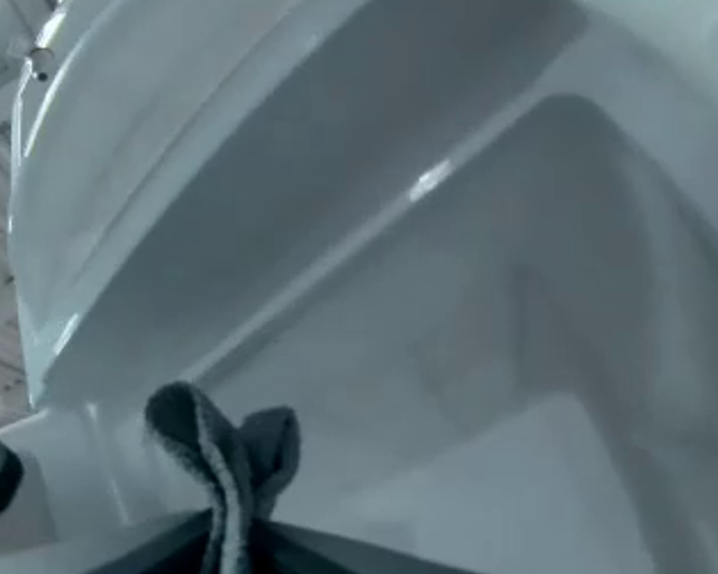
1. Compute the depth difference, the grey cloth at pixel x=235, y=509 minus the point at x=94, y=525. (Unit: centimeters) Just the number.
-3.3
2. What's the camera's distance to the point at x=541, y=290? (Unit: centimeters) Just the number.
26.0
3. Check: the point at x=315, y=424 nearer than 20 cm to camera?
No.
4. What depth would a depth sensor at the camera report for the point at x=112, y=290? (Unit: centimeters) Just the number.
11.1
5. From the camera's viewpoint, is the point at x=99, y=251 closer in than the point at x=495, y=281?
Yes.
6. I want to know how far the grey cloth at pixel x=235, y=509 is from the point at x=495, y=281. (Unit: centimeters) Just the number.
24.3
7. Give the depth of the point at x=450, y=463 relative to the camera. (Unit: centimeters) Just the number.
25.0
